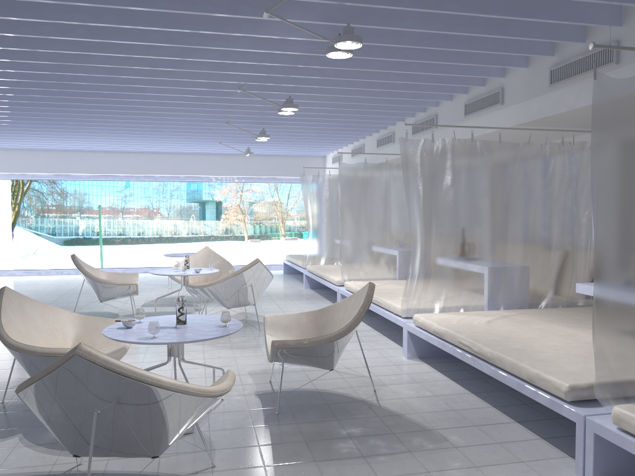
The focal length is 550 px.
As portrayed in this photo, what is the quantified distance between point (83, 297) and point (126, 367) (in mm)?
6562

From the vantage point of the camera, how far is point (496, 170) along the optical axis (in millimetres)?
4756

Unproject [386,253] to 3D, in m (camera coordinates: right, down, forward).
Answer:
(0.87, 0.20, 6.96)

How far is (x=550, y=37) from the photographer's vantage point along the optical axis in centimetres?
390

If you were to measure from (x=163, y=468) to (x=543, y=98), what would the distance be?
12.6 feet

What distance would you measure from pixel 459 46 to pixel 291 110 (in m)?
1.87

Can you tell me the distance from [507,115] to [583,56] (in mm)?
1039

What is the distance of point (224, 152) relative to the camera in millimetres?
11339

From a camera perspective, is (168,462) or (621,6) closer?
(168,462)

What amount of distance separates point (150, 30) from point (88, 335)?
7.26 ft

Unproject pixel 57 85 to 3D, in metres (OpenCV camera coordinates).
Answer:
(-2.58, -1.52, 5.46)

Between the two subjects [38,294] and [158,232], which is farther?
[158,232]

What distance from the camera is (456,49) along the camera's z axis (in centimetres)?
412

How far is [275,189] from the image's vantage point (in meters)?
13.4

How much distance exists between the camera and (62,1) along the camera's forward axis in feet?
10.5

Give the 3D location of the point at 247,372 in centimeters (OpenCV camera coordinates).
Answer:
(-54, 104, 425)

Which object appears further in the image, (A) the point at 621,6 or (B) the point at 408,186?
(B) the point at 408,186

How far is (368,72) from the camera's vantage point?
5.06 meters

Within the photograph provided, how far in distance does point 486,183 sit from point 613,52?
1.42 meters

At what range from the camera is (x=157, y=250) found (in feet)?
42.2

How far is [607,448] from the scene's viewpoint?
8.13 feet

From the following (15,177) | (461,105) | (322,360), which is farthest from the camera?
(15,177)

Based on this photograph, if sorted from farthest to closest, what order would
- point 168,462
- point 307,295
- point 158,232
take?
1. point 158,232
2. point 307,295
3. point 168,462
